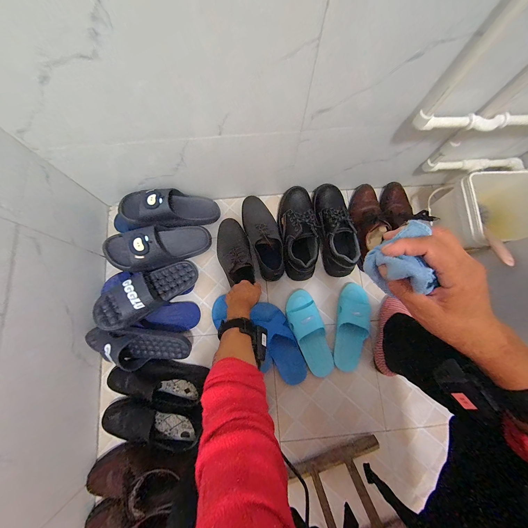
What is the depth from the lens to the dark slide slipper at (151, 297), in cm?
63.1
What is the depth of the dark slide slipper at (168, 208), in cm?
67.7
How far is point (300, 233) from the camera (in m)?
0.642
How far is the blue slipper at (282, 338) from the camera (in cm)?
67.5
